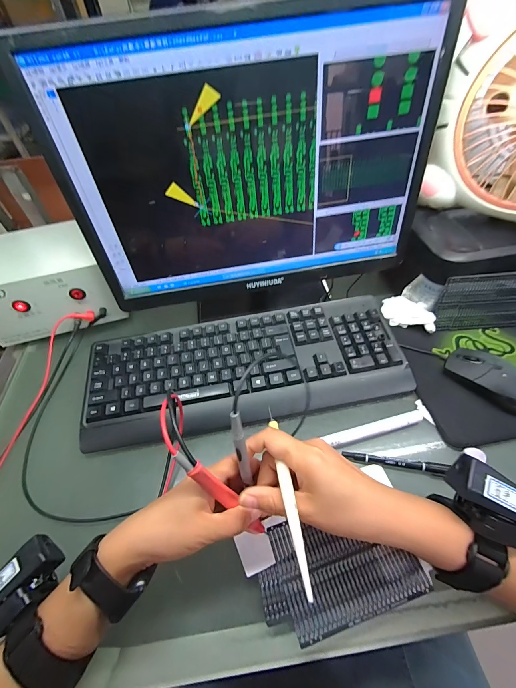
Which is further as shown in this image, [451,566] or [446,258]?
[446,258]

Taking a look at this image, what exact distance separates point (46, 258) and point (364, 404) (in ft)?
1.70

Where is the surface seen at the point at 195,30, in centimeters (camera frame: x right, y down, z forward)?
(-5.7, -28.7, 27.4)

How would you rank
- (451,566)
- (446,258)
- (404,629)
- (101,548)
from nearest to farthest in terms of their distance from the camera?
(451,566), (101,548), (404,629), (446,258)

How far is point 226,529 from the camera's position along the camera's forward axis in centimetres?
25.7

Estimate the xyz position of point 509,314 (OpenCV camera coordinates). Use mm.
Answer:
(384, -46, 458)

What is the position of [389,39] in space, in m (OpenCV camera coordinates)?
(0.130, -0.301, 0.296)

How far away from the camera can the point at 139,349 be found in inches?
17.01

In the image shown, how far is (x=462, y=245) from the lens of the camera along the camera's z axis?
1.340 ft

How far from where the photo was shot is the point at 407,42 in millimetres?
300

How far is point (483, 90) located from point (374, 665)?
30.05 inches

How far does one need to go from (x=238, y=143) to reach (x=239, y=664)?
50.9 cm

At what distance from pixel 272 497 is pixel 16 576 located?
8.52 inches

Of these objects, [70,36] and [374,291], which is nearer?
[70,36]

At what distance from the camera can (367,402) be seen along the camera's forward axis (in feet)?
1.32

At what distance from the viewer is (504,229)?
0.43 meters

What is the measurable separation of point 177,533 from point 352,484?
14.7cm

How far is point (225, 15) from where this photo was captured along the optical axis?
0.885 feet

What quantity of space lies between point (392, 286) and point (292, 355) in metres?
0.25

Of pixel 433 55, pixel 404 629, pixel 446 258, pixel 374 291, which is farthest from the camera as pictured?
pixel 374 291

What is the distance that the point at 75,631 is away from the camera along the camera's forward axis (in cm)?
22.5

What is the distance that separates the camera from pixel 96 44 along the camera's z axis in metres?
0.27
